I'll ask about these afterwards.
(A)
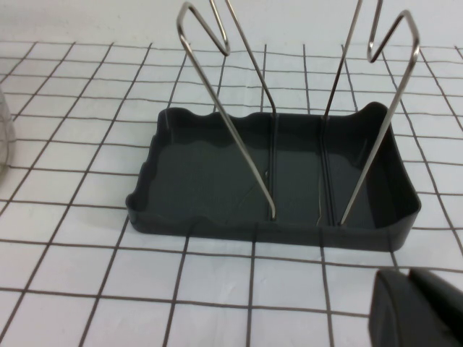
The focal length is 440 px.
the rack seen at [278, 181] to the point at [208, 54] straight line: 25.4 cm
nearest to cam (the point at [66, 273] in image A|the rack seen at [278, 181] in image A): the point at [66, 273] in image A
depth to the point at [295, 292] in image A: 29.8 cm
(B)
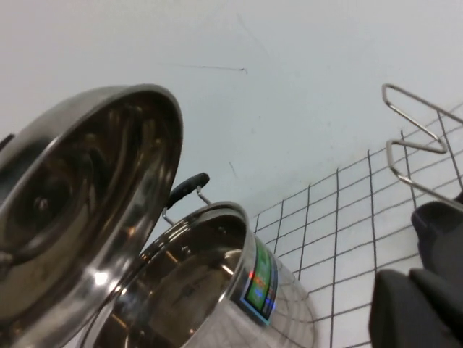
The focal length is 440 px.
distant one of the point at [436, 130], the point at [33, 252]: the point at [436, 130]
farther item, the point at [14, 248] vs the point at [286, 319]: the point at [286, 319]
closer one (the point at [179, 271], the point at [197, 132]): the point at [179, 271]
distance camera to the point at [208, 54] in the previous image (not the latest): 56.3 cm
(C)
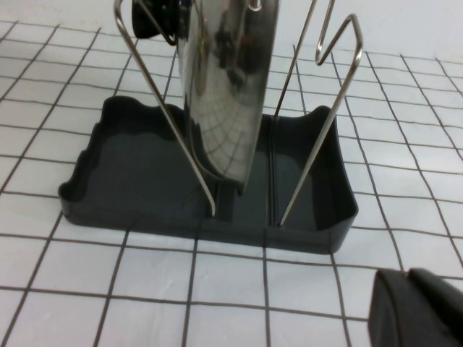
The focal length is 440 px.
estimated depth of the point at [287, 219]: 34.9 cm
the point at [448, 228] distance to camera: 36.9 cm
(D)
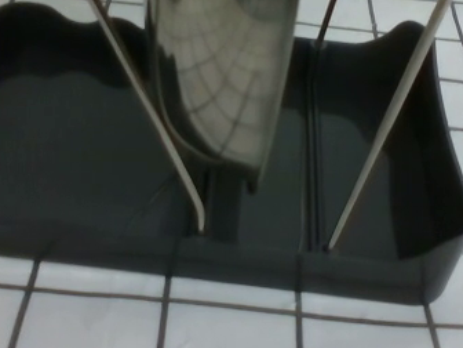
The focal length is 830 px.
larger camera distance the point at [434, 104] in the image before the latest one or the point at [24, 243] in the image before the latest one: the point at [434, 104] in the image before the latest one
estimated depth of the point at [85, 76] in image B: 60.0 cm
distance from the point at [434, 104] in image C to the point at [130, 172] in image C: 36.8 cm
